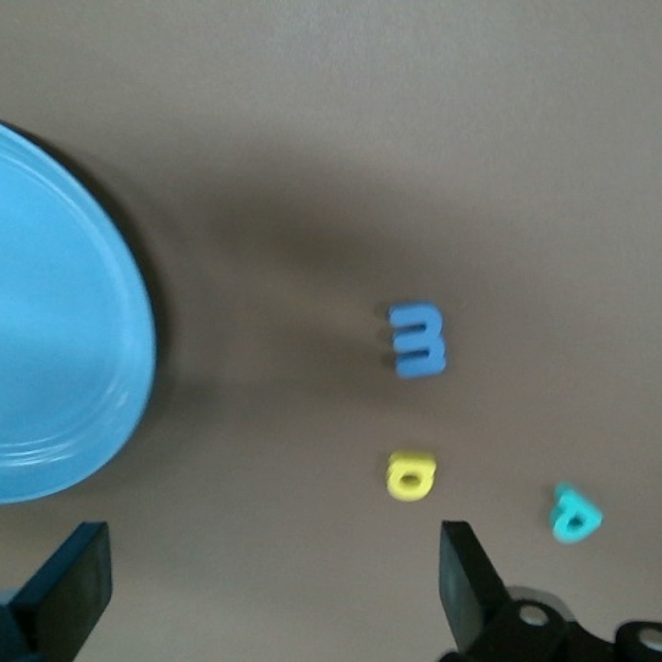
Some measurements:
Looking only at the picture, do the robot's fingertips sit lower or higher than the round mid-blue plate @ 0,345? lower
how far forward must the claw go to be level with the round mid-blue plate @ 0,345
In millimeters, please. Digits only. 115
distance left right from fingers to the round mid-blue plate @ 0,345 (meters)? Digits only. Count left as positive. 0.144
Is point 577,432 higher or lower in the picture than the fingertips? higher
